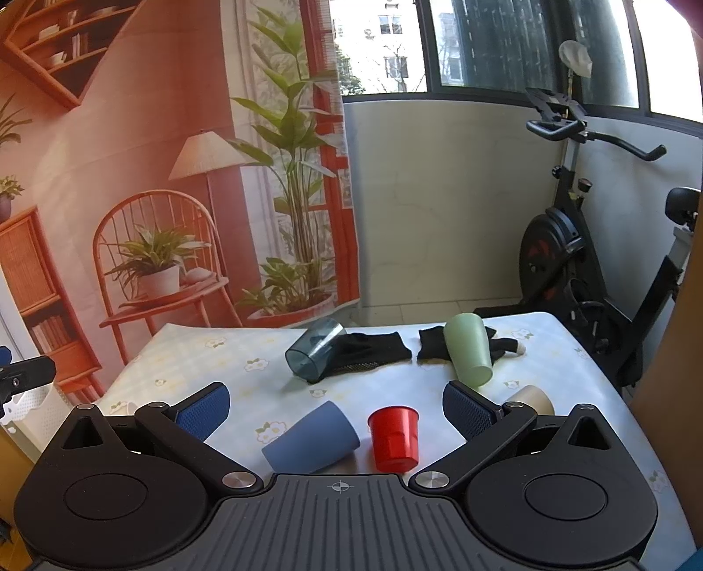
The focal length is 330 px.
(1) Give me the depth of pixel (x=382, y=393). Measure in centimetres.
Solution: around 47.7 cm
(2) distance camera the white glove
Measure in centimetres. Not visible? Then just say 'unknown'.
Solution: unknown
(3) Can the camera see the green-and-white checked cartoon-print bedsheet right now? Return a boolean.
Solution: false
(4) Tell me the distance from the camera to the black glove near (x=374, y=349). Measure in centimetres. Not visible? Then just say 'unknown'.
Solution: around 55.3 cm
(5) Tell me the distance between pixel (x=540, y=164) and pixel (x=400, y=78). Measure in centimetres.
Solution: around 74.7 cm
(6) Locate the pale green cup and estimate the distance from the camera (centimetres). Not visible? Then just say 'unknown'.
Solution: (x=468, y=349), 45.4 cm
